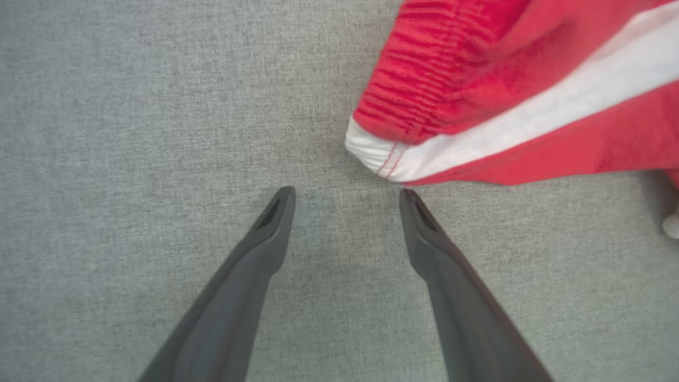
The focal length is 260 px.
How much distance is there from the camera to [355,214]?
0.375 feet

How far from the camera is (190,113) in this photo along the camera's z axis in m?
0.11

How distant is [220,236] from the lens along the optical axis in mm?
110

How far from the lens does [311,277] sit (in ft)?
0.37

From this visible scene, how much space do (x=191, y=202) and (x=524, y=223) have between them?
15.2 centimetres

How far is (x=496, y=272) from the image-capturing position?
121 millimetres

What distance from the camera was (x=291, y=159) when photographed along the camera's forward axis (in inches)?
4.42

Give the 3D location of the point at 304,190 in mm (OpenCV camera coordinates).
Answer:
(-15, 4, 113)

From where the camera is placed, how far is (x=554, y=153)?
115mm

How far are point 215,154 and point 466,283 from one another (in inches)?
4.07

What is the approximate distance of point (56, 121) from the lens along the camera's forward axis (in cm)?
10.6

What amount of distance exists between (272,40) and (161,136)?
6.3 centimetres

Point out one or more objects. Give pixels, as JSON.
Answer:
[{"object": "garment", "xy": [504, 95]}]

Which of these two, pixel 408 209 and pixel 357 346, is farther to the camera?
pixel 357 346

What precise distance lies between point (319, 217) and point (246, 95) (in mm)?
61

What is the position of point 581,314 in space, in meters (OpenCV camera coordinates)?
(0.124, 0.069, 0.127)

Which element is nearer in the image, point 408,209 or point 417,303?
point 408,209

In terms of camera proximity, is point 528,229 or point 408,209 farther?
point 528,229
